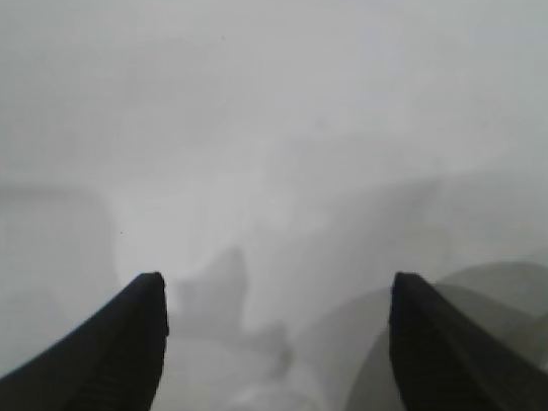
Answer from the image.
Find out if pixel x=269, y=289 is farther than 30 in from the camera No
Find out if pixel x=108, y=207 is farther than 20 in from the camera No
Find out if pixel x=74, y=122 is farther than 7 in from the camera Yes
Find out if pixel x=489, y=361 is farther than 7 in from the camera No
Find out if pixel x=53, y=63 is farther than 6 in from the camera Yes
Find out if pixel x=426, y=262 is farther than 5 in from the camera Yes
